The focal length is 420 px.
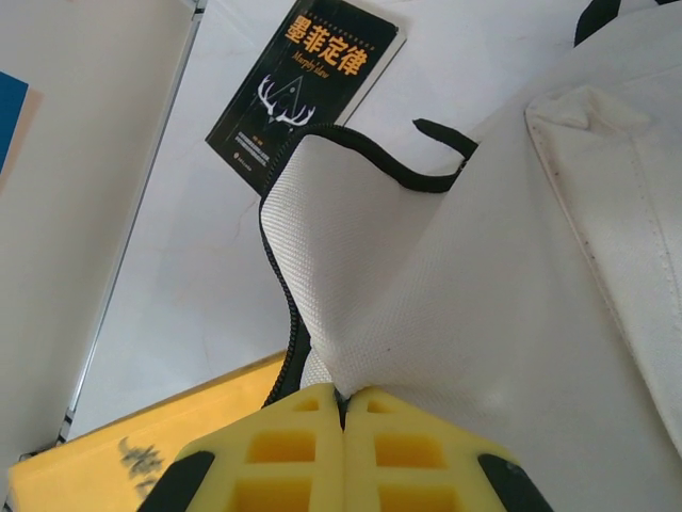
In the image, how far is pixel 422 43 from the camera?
389mm

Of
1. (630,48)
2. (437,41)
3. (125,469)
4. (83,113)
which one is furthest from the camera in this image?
(83,113)

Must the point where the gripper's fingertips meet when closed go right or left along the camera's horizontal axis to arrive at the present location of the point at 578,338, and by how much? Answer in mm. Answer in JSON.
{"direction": "right", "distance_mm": 127}

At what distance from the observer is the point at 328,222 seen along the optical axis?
110 mm

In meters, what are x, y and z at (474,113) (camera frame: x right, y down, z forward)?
(0.116, -0.121, 0.355)

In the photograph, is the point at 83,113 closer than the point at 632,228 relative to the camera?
No

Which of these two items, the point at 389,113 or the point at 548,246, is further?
the point at 389,113

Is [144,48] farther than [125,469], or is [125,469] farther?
[144,48]

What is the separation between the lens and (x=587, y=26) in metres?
0.28

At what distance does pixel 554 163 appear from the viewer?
0.811 ft

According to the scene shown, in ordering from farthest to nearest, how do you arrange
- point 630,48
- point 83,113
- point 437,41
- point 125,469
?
point 83,113 → point 437,41 → point 630,48 → point 125,469

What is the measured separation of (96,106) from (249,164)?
0.26 m

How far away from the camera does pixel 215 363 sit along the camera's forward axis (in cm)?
44.8

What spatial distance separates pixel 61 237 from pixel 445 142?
0.51m

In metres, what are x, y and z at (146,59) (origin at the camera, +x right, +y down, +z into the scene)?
(-0.272, -0.278, 0.586)

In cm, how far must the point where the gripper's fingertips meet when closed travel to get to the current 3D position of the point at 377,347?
1.5

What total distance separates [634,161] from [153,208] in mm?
507

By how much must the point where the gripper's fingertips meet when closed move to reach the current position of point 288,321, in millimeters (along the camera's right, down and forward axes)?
(-51, 31, 318)

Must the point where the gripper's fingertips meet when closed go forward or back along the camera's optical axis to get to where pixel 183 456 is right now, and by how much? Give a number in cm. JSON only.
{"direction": "back", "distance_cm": 3.1}

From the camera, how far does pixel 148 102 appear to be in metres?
0.60

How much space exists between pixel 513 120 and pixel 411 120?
141 mm

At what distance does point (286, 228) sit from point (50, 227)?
0.57 meters

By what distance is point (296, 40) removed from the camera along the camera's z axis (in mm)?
449

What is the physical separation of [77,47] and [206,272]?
12.98 inches

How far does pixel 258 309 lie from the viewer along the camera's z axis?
0.43 meters

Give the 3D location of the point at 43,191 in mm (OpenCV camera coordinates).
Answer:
(-374, -82, 524)

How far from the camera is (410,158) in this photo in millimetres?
376
